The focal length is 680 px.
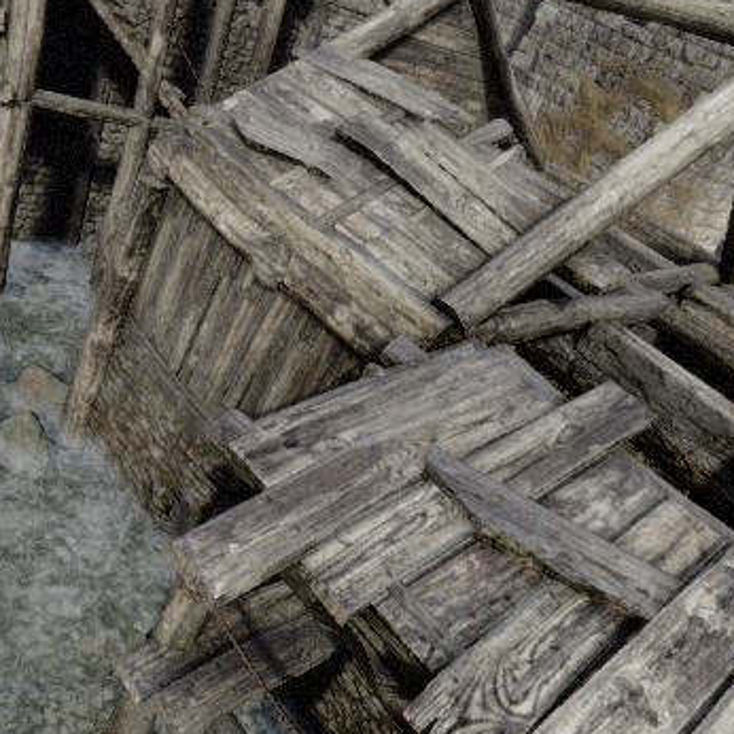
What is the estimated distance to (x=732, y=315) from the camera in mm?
10895

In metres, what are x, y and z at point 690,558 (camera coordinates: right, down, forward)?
(2.18, 1.34, 4.84)

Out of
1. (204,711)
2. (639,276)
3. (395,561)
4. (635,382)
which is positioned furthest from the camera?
(639,276)

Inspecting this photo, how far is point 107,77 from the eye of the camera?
14369 mm

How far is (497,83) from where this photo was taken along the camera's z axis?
1278cm

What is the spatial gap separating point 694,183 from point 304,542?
1968 centimetres

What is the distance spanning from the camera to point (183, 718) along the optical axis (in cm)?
535

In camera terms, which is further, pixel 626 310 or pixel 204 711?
pixel 626 310

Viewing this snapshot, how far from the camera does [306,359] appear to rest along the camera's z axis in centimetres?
756

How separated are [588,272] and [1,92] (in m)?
9.92

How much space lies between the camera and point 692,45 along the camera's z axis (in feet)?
60.2

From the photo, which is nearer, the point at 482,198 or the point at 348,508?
the point at 348,508

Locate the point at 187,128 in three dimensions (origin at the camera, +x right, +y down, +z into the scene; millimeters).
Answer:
(-2309, -2968, 8690)

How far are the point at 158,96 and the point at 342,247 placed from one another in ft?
26.6

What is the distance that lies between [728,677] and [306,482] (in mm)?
2774

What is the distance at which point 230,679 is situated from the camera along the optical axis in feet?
19.0

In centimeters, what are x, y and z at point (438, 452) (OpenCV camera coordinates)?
(47, 62, 483)

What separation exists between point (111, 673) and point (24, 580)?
74.0 inches

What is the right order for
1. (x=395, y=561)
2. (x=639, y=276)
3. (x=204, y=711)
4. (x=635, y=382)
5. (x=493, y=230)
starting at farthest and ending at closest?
(x=639, y=276)
(x=635, y=382)
(x=493, y=230)
(x=204, y=711)
(x=395, y=561)

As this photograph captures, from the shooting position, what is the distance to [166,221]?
8988 millimetres

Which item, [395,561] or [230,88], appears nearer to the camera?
[395,561]

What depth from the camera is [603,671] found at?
3.79 meters

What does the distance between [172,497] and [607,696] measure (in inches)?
281
